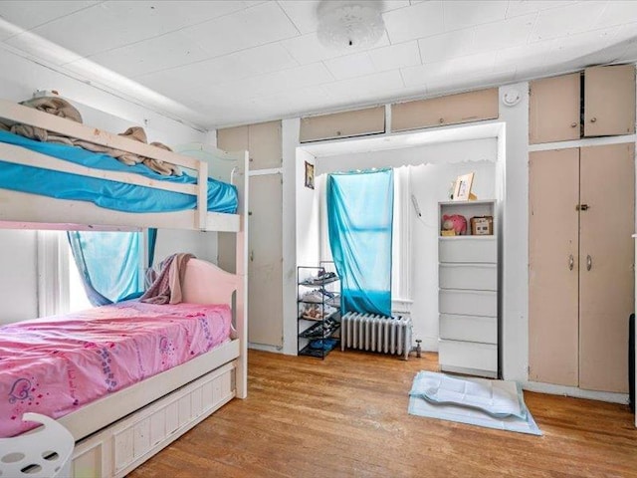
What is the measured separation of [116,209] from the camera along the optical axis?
5.72ft

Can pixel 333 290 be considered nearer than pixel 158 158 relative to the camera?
No

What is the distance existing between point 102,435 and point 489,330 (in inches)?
116

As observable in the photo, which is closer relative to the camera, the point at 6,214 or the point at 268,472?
the point at 6,214

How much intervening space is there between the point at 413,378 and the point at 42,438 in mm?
2631

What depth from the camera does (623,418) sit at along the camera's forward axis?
2.34 m

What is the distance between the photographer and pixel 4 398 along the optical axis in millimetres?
1280

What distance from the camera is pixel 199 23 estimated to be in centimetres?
202

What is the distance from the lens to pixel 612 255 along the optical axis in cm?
256

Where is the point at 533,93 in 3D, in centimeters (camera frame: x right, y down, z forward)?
(182, -123, 279)

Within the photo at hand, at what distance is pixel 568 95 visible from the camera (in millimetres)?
2684

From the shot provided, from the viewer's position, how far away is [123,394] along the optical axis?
5.68 ft

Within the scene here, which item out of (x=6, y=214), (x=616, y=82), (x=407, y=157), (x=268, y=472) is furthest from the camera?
(x=407, y=157)

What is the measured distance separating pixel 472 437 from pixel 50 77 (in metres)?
3.94

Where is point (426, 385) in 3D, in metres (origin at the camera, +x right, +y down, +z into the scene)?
(0.91, 1.23, 2.78)

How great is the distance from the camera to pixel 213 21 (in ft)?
6.56

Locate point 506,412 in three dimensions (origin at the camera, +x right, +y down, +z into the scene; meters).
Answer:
(1.32, 1.22, 2.32)

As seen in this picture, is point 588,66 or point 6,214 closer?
point 6,214

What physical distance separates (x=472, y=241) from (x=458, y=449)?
1.72 meters

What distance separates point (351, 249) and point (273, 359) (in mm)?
1507

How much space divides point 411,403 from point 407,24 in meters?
2.64

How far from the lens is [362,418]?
2342 mm

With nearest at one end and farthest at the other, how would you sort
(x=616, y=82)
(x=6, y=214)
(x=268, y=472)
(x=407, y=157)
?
(x=6, y=214) < (x=268, y=472) < (x=616, y=82) < (x=407, y=157)
